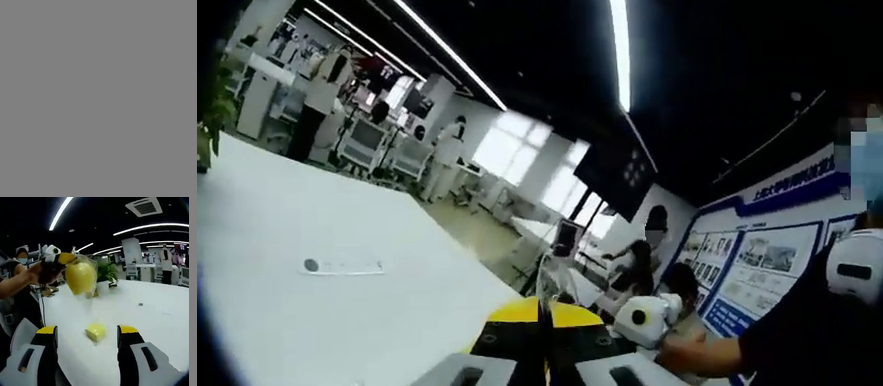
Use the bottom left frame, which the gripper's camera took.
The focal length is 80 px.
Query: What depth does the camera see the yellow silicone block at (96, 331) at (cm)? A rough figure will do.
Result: 34cm
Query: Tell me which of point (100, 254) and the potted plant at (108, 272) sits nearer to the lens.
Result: the potted plant at (108, 272)
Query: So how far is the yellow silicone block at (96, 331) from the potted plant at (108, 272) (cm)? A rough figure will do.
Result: 60cm
